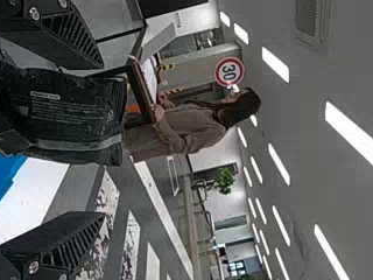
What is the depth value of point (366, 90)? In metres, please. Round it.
Its depth is about 2.31 metres.
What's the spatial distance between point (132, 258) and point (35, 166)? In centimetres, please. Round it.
Looks like 271 centimetres.
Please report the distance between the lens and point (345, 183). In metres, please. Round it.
3.07 metres, roughly.
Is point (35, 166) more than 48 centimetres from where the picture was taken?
yes
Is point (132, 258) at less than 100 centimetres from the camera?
no
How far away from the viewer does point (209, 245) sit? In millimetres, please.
I'd say 7771 millimetres.
